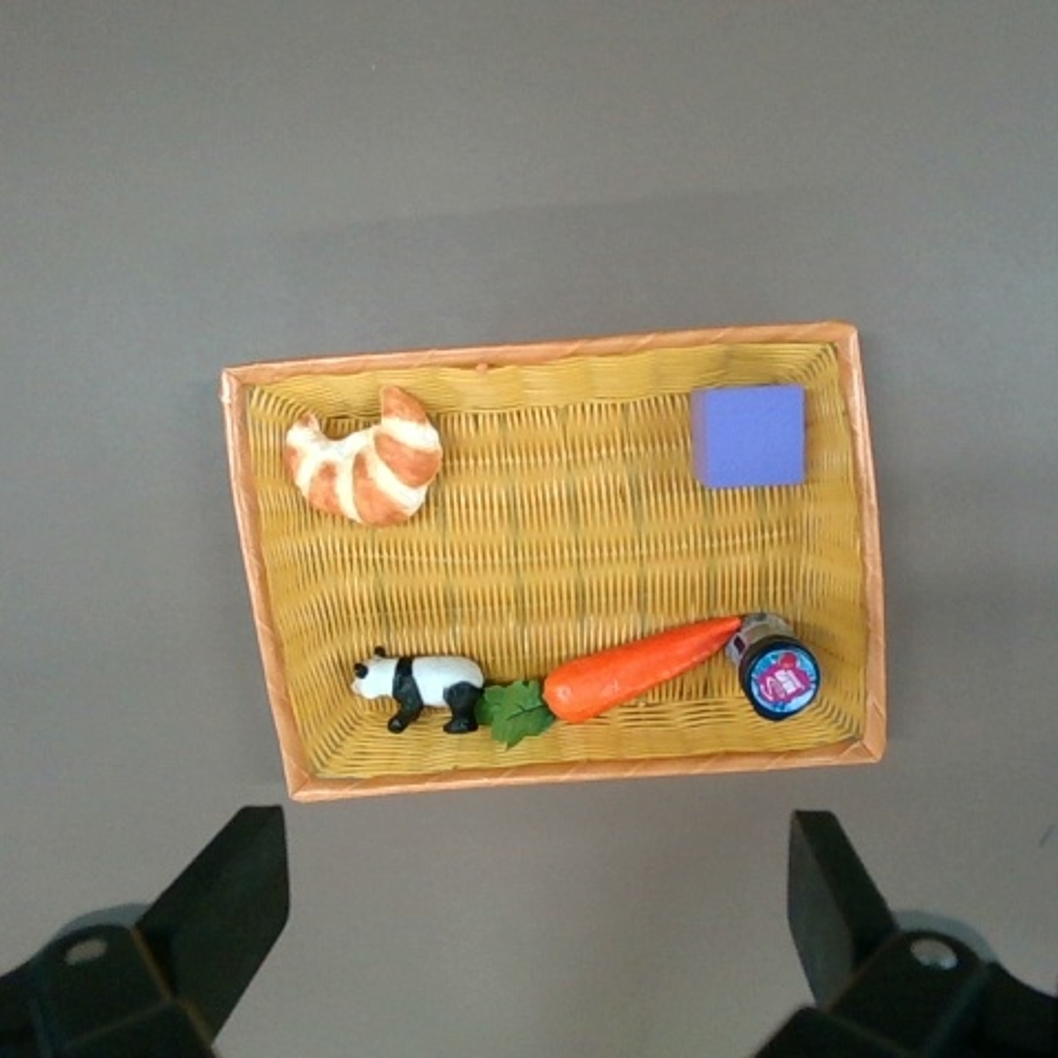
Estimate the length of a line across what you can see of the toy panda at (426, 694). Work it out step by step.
Actual span ≈ 8.9 cm
Opposite edges: (351, 686), (478, 700)
Span in pixels = √((478 − 351)² + (700 − 686)²) = 128 px
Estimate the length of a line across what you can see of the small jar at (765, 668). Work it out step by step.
Actual span ≈ 4.6 cm
Opposite edges: (741, 685), (803, 643)
Span in pixels = √((803 − 741)² + (685 − 643)²) = 75 px
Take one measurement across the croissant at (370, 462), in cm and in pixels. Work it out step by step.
Actual span ≈ 9.7 cm
Opposite edges: (298, 486), (440, 439)
Span in pixels = √((440 − 298)² + (486 − 439)²) = 150 px
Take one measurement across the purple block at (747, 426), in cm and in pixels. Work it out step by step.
Actual span ≈ 5.9 cm
Opposite edges: (746, 389), (750, 486)
Span in pixels = √((750 − 746)² + (486 − 389)²) = 97 px
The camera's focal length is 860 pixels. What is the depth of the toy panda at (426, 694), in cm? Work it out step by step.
Depth = focal length × actual span / span in pixels = 860 × 8.9 / 128 = 59.8 cm
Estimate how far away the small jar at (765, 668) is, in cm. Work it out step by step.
Depth = focal length × actual span / span in pixels = 860 × 4.6 / 75 = 52.7 cm
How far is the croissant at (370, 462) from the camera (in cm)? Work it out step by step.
Depth = focal length × actual span / span in pixels = 860 × 9.7 / 150 = 55.6 cm
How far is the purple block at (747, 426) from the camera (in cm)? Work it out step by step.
Depth = focal length × actual span / span in pixels = 860 × 5.9 / 97 = 52.3 cm
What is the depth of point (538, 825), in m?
0.63
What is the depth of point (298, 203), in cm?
57.1
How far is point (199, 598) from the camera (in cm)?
60.8
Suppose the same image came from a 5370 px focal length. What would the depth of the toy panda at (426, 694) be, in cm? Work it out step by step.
Depth = focal length × actual span / span in pixels = 5370 × 8.9 / 128 = 373.4 cm
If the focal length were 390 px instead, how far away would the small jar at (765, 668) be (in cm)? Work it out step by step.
Depth = focal length × actual span / span in pixels = 390 × 4.6 / 75 = 23.9 cm
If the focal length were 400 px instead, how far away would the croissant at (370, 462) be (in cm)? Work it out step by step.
Depth = focal length × actual span / span in pixels = 400 × 9.7 / 150 = 25.9 cm
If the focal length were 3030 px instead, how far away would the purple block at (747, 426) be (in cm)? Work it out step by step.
Depth = focal length × actual span / span in pixels = 3030 × 5.9 / 97 = 184.3 cm
